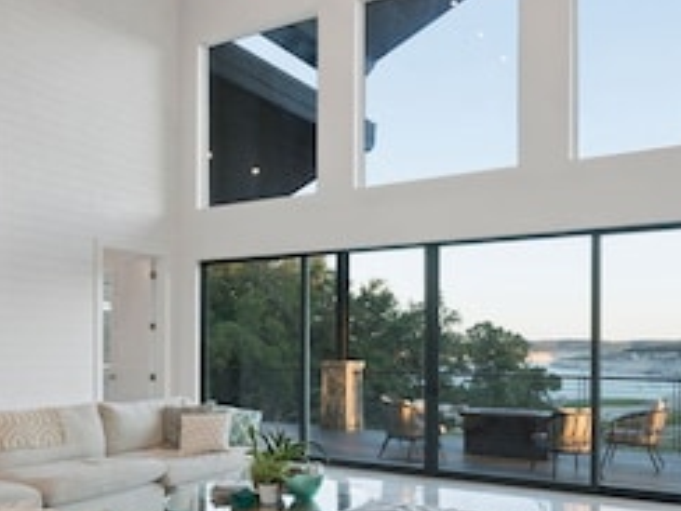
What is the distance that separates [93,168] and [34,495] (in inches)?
157

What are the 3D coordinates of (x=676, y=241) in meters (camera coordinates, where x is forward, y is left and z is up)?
(5.62, -2.67, 0.07)

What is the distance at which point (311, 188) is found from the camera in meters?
7.39

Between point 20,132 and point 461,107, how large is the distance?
4.02m

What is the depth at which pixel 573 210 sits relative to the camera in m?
5.93

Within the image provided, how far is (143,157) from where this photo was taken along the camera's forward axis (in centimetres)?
788

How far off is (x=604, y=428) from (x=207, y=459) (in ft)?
10.6

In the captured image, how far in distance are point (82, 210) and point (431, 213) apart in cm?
343

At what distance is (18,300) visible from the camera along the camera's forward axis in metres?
6.47

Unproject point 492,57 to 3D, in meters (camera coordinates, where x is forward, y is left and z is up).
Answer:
(6.63, -1.38, 1.73)

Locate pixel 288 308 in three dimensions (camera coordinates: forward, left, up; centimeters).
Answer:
(751, 54, -61)

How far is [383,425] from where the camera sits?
22.1 ft

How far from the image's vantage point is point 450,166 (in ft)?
21.9

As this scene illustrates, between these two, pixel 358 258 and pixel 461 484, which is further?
pixel 358 258

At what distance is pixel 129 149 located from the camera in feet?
25.3

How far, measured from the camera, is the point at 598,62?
6.08 m

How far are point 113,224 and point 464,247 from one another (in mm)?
3611

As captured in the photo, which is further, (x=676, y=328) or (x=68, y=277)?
(x=68, y=277)

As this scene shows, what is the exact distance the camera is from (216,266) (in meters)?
8.04

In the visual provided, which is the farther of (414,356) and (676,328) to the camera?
(414,356)

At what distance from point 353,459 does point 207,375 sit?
2067 mm
